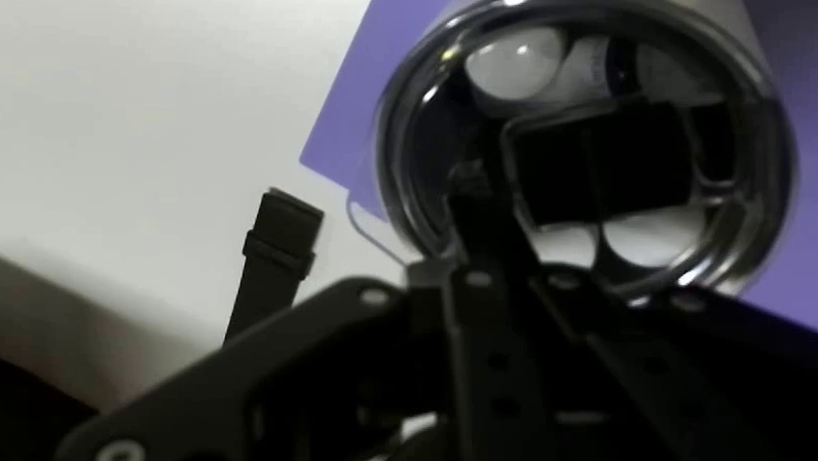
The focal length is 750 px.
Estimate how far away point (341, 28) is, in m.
0.273
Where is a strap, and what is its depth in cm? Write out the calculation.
Location: (283, 236)
Opposite edges: (245, 263), (304, 277)
Size in the image = sqrt((304 - 245)^2 + (277 - 263)^2) = 61 px
Real size ≈ 2.8 cm
Depth = focal length * real size / size in the image = 750 * 2.8 / 61 = 34.4 cm
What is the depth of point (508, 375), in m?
0.095
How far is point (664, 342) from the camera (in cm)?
10.3
